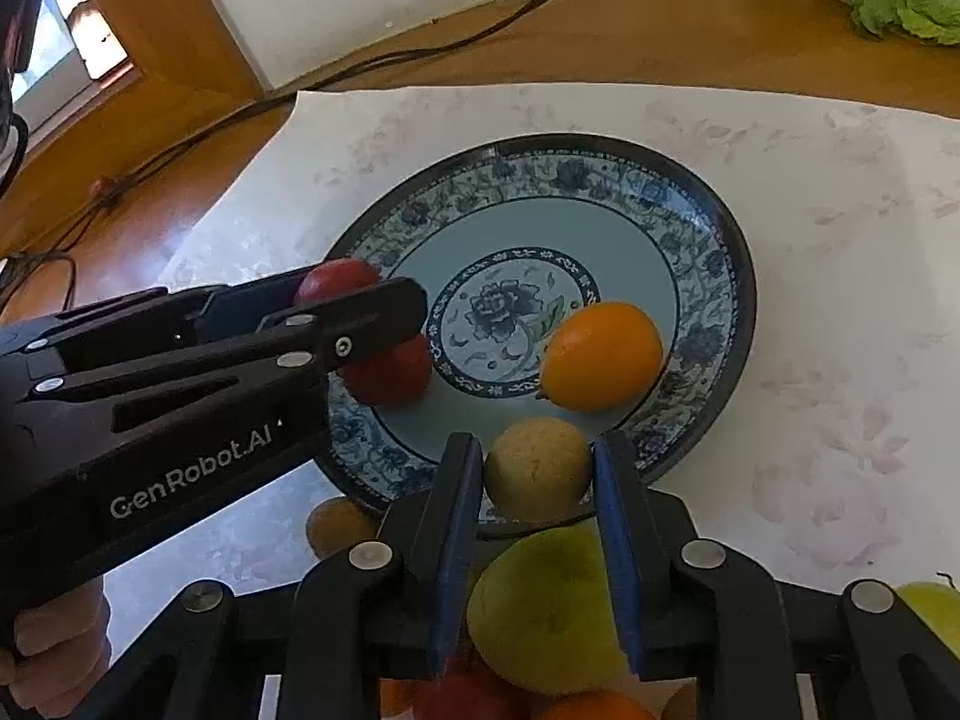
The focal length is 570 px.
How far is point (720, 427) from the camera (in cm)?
17.1
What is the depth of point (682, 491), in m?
0.163
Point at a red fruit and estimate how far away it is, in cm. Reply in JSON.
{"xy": [467, 714], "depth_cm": 11.3}
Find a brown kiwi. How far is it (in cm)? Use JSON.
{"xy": [537, 470], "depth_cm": 11.2}
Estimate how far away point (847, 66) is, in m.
0.274
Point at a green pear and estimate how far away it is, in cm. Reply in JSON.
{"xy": [549, 614], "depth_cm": 11.3}
